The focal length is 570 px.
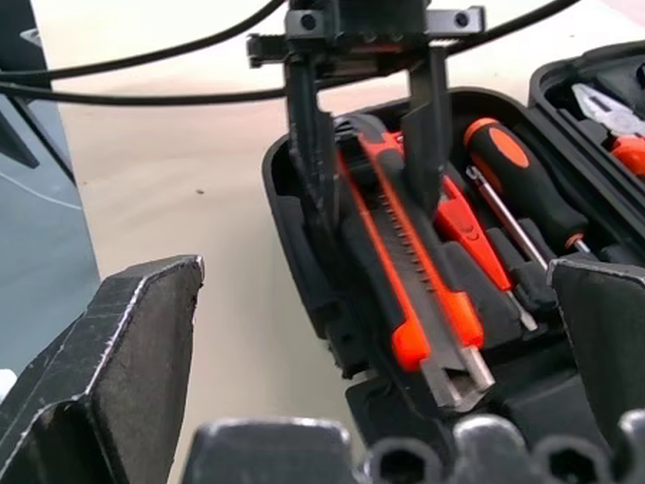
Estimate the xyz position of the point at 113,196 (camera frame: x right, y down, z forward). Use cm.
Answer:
(-10.9, -2.4, 30.2)

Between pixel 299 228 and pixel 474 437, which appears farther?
pixel 299 228

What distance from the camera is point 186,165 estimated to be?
0.315 m

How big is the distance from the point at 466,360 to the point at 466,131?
0.148 metres

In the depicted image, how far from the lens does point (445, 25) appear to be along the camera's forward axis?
211 mm

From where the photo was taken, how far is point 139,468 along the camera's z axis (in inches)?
2.70

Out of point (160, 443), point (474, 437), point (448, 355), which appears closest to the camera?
point (474, 437)

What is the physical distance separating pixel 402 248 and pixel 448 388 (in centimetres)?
5.9

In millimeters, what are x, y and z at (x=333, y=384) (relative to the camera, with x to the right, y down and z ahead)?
(5, 56, 223)

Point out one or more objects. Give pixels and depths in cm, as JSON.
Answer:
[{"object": "screwdriver", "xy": [518, 175], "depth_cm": 26.1}]

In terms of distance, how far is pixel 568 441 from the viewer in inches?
2.01

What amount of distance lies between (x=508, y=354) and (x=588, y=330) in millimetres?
131

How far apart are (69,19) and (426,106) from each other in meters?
0.330

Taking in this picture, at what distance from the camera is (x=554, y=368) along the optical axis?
209mm

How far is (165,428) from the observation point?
79mm

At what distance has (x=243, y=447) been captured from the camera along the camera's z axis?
0.166ft

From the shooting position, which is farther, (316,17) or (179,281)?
(316,17)

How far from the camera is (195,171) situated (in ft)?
1.024
